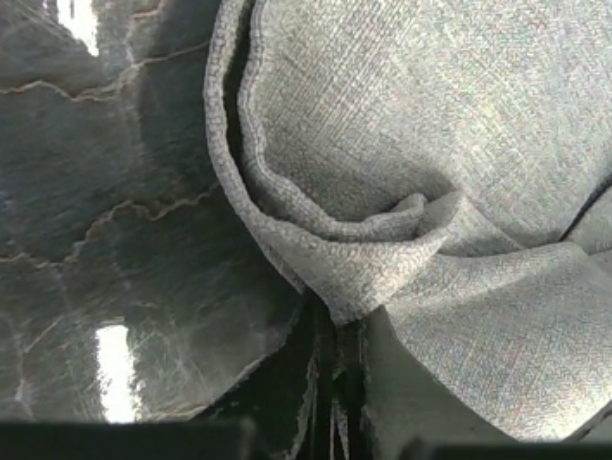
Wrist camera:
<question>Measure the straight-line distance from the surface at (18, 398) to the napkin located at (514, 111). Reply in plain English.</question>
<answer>I'd say 12.2 centimeters.</answer>
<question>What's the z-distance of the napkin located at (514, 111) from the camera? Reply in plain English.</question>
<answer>Maybe 16.0 centimeters.</answer>
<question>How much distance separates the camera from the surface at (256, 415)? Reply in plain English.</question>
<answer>I'd say 8.1 centimeters.</answer>
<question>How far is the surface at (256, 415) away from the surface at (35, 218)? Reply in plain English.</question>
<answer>Straight line: 4.8 centimeters.</answer>
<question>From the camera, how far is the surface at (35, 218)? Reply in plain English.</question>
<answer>10.4 centimeters, roughly.</answer>
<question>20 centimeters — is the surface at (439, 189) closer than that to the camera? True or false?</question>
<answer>true</answer>
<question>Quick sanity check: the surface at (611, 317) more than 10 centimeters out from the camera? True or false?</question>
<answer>true</answer>
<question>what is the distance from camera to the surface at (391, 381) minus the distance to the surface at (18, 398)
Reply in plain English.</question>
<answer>That's about -2.9 centimeters.</answer>
